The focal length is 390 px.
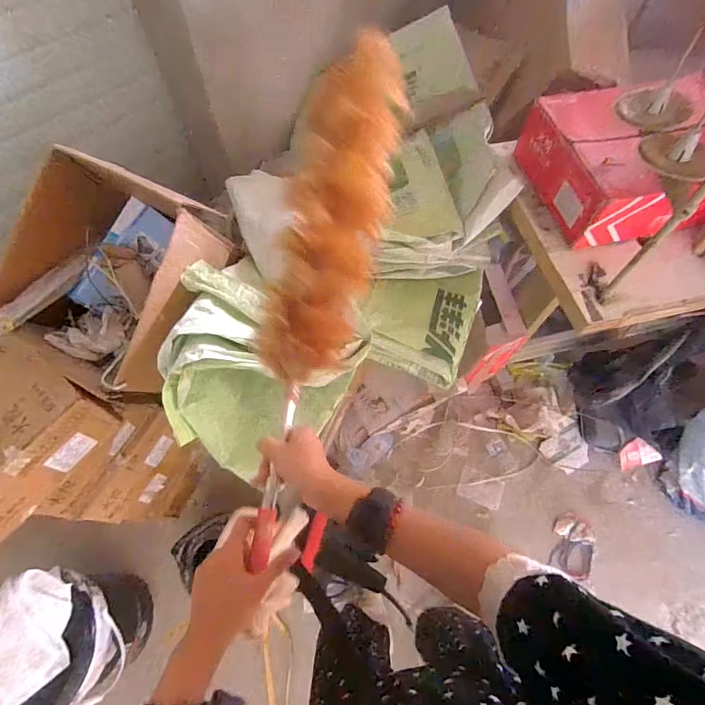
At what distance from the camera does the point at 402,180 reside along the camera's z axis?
108.4 cm

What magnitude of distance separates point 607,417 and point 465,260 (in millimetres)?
783

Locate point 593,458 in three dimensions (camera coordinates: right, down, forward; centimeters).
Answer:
(84.1, 37.0, 137.0)

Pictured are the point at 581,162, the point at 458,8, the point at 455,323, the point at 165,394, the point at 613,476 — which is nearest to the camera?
the point at 165,394

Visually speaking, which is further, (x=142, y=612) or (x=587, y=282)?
(x=142, y=612)

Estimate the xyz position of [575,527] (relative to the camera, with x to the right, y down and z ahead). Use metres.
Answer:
(0.710, 0.556, 1.250)

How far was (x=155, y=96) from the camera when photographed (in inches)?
52.04

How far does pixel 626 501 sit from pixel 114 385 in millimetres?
1566

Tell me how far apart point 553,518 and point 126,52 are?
1.990 meters

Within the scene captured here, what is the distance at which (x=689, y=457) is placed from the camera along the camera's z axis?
1256 millimetres

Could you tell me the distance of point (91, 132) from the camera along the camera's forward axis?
128.5 centimetres

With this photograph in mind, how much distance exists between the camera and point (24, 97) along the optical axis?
1.139m

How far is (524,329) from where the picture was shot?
1.151 m

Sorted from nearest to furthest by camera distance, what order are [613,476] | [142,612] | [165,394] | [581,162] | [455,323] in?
[165,394] → [581,162] → [455,323] → [142,612] → [613,476]

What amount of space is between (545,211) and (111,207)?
39.34 inches

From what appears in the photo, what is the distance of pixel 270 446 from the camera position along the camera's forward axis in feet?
1.446

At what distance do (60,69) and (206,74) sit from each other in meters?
0.447

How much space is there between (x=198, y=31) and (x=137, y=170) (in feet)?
1.877

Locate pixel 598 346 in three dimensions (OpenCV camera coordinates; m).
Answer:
(0.801, -0.019, 1.277)

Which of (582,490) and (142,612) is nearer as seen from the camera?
(142,612)

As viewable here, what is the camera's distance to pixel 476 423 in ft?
4.575

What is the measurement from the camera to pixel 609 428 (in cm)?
132.0
